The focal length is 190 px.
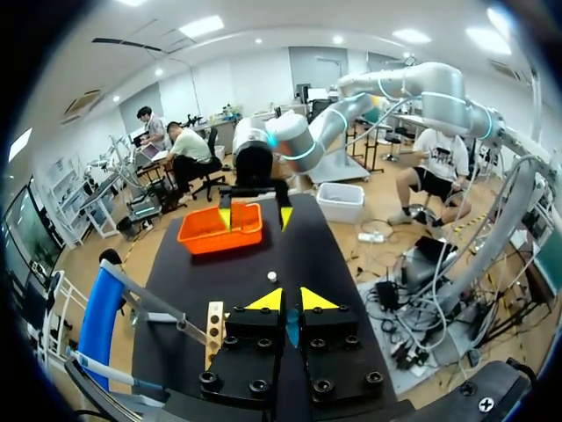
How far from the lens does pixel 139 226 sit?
6.860 feet

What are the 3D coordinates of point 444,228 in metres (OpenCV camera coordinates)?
(1.677, 0.087, 1.514)

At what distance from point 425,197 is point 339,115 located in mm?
2311

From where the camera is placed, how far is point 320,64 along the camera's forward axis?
383.5 cm

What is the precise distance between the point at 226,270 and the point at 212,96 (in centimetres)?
516.6

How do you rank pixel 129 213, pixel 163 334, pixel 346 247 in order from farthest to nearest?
1. pixel 129 213
2. pixel 346 247
3. pixel 163 334

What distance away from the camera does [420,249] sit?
99.0cm

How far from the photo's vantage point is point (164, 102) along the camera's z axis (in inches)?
141.08

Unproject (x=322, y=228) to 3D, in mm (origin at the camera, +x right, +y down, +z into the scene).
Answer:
(113, 28, 646)

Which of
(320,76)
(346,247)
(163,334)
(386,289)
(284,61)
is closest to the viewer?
(163,334)

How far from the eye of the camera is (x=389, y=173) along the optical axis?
2495 millimetres

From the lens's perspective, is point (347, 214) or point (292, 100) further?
point (292, 100)

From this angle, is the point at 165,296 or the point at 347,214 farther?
the point at 347,214

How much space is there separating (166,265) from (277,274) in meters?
0.43

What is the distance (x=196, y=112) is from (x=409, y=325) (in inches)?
232.00

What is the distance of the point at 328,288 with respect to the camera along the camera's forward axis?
46.7cm

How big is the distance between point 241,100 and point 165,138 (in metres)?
2.82

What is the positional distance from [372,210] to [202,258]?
176.4cm

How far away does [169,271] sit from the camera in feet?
1.78

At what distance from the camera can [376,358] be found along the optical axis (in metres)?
0.30

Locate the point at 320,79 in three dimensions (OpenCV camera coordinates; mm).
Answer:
(843, -3984, 4146)

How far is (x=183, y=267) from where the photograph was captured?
0.56 meters

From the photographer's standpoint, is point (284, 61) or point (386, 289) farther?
point (284, 61)
